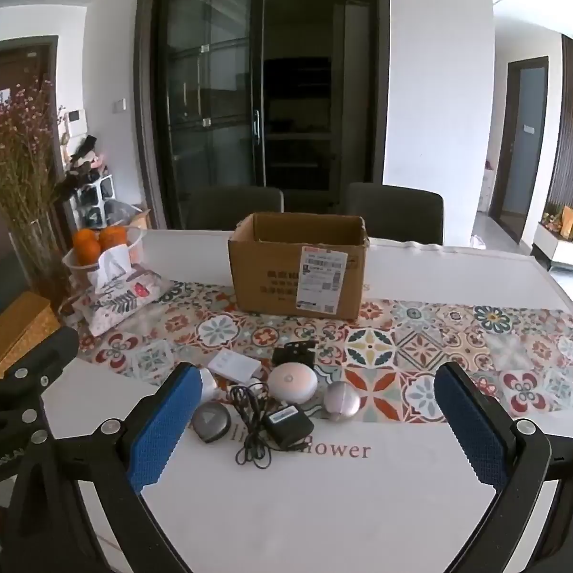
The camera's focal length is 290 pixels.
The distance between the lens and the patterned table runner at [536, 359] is 44 cm.
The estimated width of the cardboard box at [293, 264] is 24 cm.
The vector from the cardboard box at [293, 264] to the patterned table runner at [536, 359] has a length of 50 cm.
